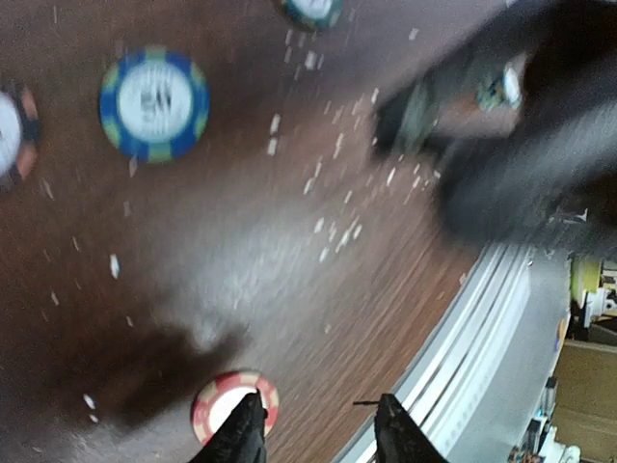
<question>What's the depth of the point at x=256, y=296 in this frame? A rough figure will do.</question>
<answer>Roughly 13 cm.</answer>
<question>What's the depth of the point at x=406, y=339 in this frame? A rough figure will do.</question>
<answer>Roughly 19 cm.</answer>
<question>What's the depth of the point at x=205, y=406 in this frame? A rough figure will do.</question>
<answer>Roughly 11 cm.</answer>
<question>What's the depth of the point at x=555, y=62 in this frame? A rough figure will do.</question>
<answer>Roughly 7 cm.</answer>
